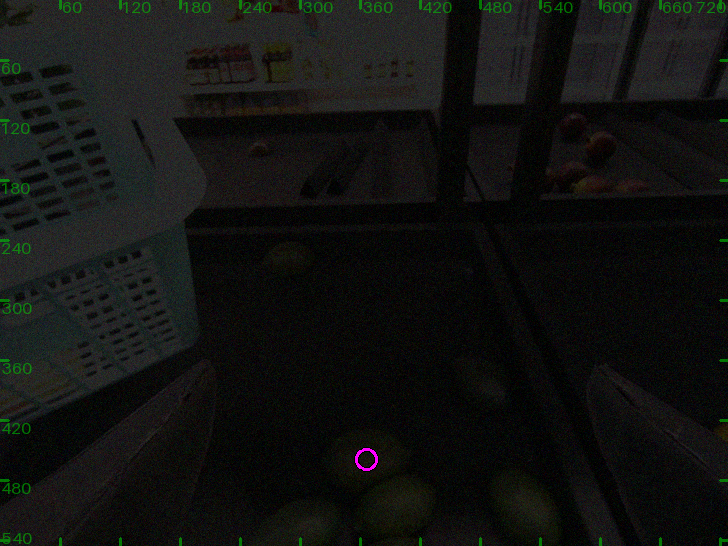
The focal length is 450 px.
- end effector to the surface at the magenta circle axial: 25cm
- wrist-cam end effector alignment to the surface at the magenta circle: left by 1cm, down by 35cm
